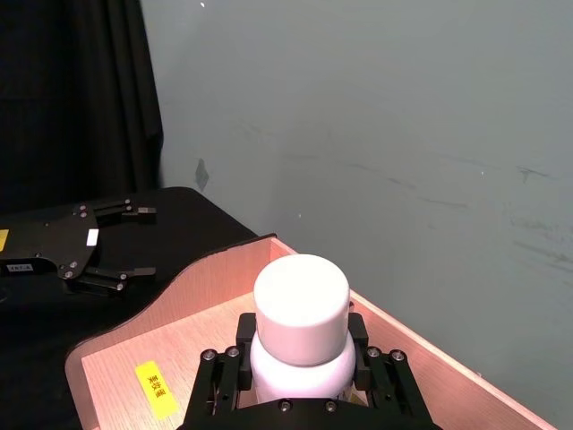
i need the depth for the white cap near (301, 290)
I need it in centimetres. Leave out the unit.
Answer:
12.3
How much jaw opening does the white cap near (301, 290) require, in centimetres? Leave out the unit.
Answer:
3.1
